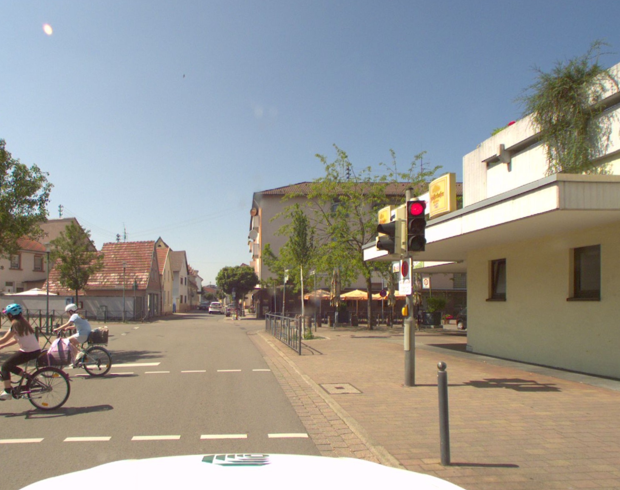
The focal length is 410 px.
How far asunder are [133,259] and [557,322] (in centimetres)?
3645

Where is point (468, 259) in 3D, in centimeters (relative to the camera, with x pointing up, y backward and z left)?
(-47, -1223, -407)

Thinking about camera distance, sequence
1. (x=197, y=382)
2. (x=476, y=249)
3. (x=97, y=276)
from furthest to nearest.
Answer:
(x=97, y=276) > (x=476, y=249) > (x=197, y=382)

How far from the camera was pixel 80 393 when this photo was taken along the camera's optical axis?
206 inches

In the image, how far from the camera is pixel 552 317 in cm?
946

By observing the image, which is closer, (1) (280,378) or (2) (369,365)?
(1) (280,378)

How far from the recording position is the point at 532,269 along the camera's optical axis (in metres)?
10.0

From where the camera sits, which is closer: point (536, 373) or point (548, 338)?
point (536, 373)

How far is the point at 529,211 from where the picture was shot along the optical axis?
7.26 metres

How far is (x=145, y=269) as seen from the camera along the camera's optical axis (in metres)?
37.1

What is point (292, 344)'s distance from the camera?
1304 centimetres

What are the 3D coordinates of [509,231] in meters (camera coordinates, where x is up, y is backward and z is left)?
(0.19, -9.13, -3.75)

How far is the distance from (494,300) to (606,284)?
2.84 metres

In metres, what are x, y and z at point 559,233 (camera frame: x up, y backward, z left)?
(0.14, -9.52, -4.80)

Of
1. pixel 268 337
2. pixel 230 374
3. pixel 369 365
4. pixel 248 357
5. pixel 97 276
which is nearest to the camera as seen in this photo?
pixel 230 374

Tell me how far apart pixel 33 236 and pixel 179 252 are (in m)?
49.3

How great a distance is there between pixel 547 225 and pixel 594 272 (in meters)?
1.27

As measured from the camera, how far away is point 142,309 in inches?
1337

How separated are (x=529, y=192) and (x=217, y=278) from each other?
109ft

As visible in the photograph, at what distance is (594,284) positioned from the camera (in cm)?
878

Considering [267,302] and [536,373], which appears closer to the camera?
[536,373]

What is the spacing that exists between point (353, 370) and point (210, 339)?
961cm

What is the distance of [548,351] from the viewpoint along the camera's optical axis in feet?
30.9
